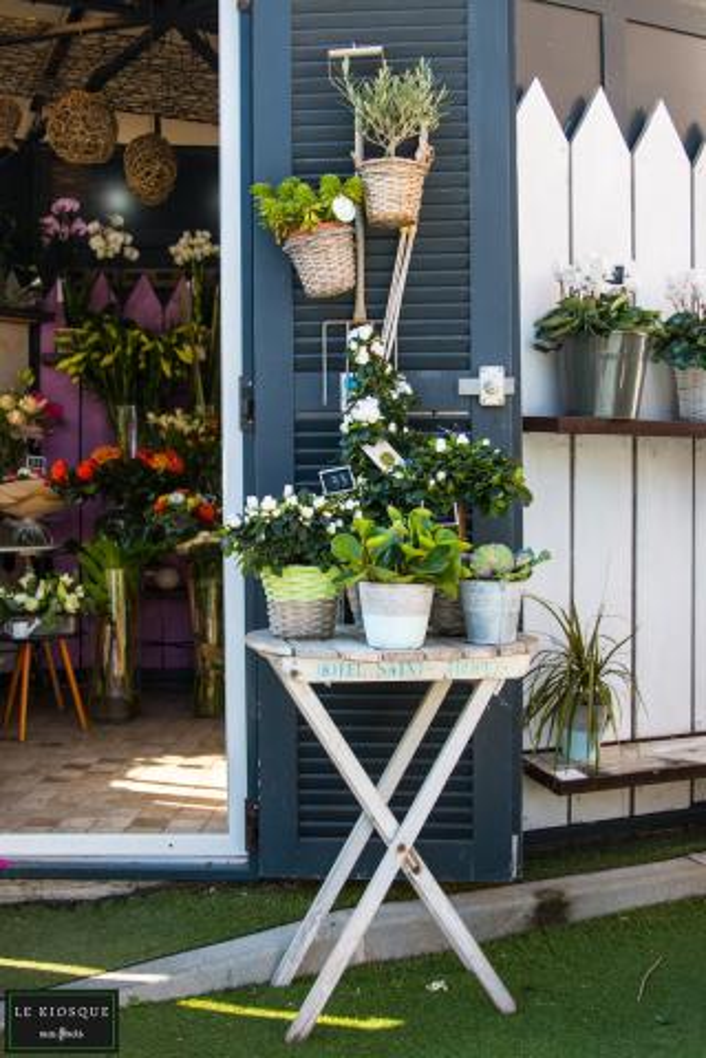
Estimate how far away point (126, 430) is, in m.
6.305
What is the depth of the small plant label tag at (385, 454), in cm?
300.4
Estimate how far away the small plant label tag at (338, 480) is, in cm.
312.3
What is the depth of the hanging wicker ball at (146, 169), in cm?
621.1
